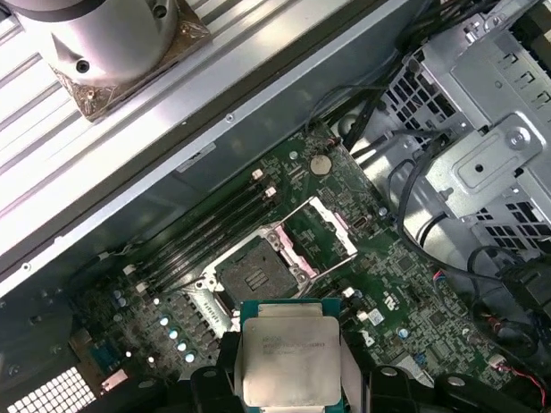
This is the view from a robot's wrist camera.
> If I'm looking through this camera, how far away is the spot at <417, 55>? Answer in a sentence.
The camera is separated from the spot at <417, 55> by 27.6 cm.
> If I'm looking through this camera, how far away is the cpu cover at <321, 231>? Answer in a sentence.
The camera is separated from the cpu cover at <321, 231> by 33.8 cm.
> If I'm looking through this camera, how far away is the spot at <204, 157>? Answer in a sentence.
The camera is separated from the spot at <204, 157> by 24.6 cm.
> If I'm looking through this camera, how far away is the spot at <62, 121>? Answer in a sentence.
The camera is separated from the spot at <62, 121> by 37.5 cm.
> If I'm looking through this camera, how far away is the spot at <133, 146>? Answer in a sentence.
The camera is separated from the spot at <133, 146> by 36.9 cm.
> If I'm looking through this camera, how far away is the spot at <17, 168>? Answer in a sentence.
The camera is separated from the spot at <17, 168> by 36.8 cm.
